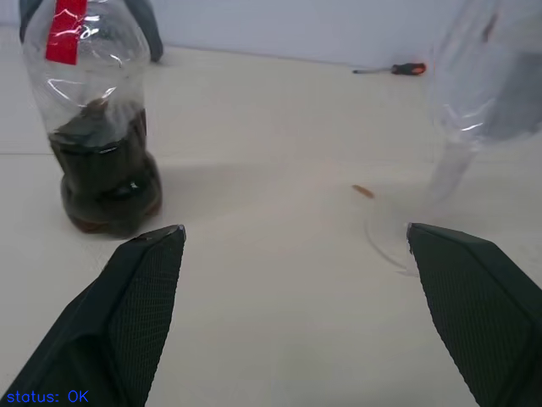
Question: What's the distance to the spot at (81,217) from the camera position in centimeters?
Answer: 20.1 cm

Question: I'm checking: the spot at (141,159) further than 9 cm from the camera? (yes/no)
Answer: Yes

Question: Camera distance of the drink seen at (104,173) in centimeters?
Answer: 18.7 cm

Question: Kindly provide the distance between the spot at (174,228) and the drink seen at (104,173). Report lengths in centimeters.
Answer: 11.4 cm

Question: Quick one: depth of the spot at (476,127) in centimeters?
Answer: 18.0 cm

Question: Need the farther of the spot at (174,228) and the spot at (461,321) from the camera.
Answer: The spot at (174,228)

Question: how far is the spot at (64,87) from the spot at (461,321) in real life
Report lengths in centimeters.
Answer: 18.6 cm

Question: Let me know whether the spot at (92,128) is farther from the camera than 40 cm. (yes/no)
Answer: No

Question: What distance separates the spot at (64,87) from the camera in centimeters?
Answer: 16.0 cm

